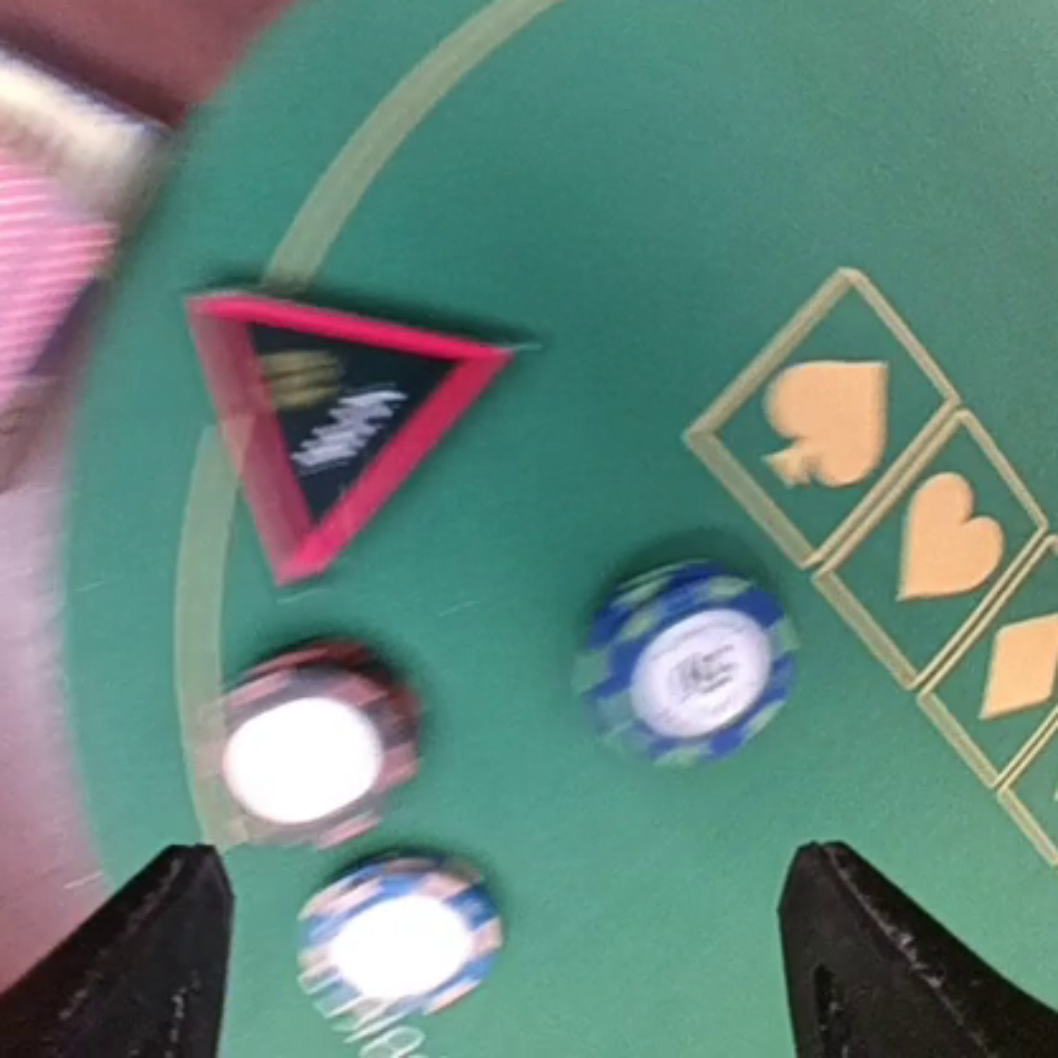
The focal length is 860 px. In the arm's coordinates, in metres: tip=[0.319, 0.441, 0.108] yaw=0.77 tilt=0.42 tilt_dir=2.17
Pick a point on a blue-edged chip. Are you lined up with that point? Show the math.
Blue-edged chip: at (686, 671)
Going straight down, the gripper lands at: (473, 696)
Offset right in the picture ~ 0.043 m
Offset up in the picture ~ 0.007 m
Picture right, in the arm's axes = (cos(yaw), sin(yaw)) = (cos(0.77), sin(0.77)) = (0.718, 0.696)
Picture up, in the arm's axes = (-sin(yaw), cos(yaw)) = (-0.696, 0.718)
Move = offset right * picture right + offset up * picture up = 0.043 * (0.718, 0.696) + 0.007 * (-0.696, 0.718) = (0.026, 0.035) m
Goal = tip + move = (0.319, 0.441) + (0.026, 0.035) = (0.345, 0.476) m
Length of the move = sqrt(0.026**2 + 0.035**2) = 0.044 m
Lined up (within 0.02 m)? 0.044 >= 0.02, so no
